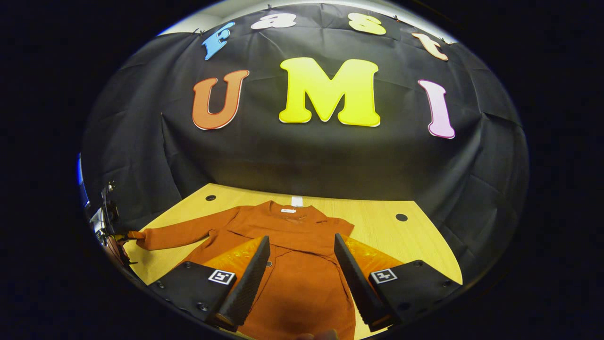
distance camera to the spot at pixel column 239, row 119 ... 21.0 in
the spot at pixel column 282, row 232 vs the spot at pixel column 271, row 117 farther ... The spot at pixel column 271, row 117
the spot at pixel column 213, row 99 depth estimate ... 19.8 in
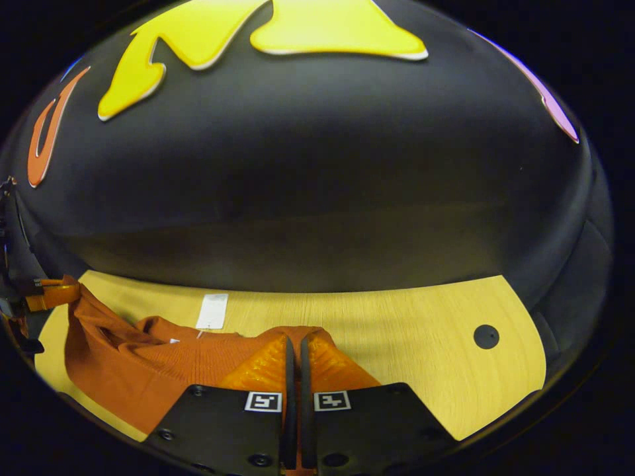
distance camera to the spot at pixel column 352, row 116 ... 5.6 in
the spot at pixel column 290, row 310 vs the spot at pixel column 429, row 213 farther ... The spot at pixel column 290, row 310
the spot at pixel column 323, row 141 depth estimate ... 6.1 in
